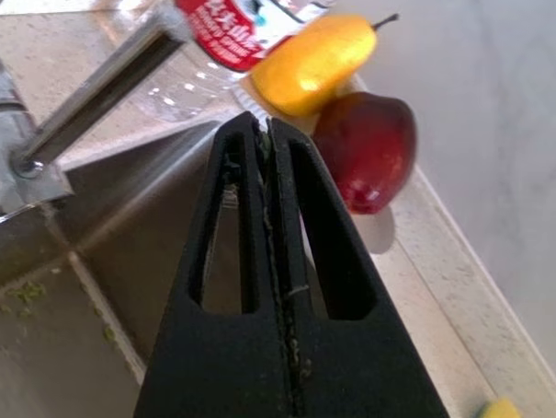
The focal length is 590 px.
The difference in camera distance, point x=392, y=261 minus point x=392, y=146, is 0.080 meters.
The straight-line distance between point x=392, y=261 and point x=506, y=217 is 0.095 meters.
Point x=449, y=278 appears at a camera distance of 0.523 meters.
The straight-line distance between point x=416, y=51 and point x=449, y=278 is 0.191 meters.
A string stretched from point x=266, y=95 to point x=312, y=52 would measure 0.048 meters.
